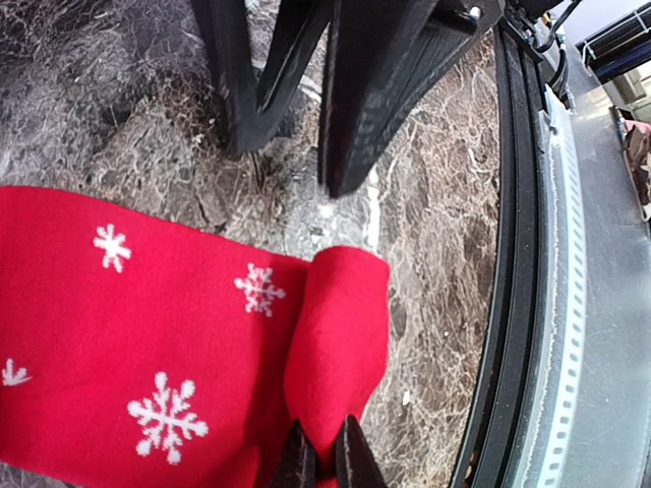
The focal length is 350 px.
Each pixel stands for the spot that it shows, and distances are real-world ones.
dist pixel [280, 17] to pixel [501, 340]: 17.5 cm.
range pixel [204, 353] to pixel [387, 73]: 8.5 cm.
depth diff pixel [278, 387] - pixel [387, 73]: 3.4 cm.
